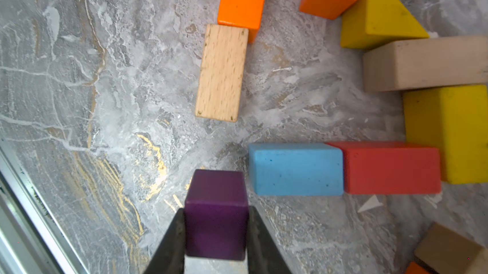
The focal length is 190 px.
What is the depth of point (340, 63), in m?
0.153
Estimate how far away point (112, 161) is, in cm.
15.9
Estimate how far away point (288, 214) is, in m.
0.153
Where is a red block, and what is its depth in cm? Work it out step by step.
Position in the image: (384, 167)
Endpoints: (343, 167), (439, 167)
Apparent span = 439 − 343 = 96 px
True span ≈ 6.0 cm
Depth = focal length × true span / apparent span = 190 × 6.0 / 96 = 11.9 cm
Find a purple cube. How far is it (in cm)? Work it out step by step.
Position in the image: (216, 201)
Endpoints: (184, 213), (248, 216)
Apparent span = √((248 − 184)² + (216 − 213)²) = 64 px
True span ≈ 2.7 cm
Depth = focal length × true span / apparent span = 190 × 2.7 / 64 = 8.0 cm
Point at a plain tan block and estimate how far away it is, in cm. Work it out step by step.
Position in the image: (222, 69)
Endpoints: (200, 70), (242, 75)
Apparent span = √((242 − 200)² + (75 − 70)²) = 42 px
True span ≈ 2.8 cm
Depth = focal length × true span / apparent span = 190 × 2.8 / 42 = 12.7 cm
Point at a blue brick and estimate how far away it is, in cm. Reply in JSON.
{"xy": [290, 169], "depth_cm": 12.6}
